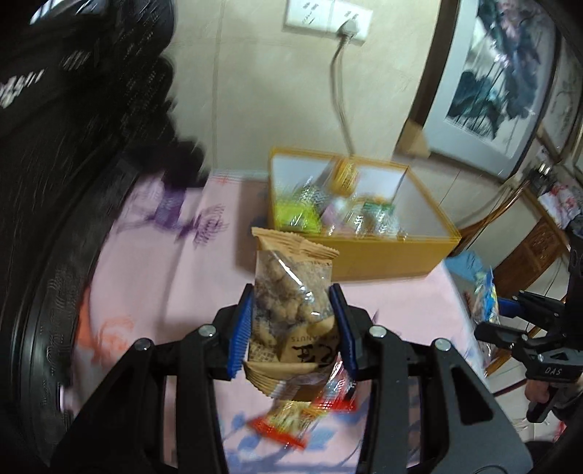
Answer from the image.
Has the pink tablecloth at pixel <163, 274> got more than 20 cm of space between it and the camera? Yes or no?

Yes

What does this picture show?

A gripper holds a small snack packet over a table, with an open box of packets behind it and another black gripper holding a packet on the right.

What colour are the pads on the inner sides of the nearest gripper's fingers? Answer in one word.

Blue

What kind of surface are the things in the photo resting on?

They are on a pale, pinkish tabletop.

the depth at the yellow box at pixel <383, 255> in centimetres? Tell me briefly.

Roughly 31.6 cm.

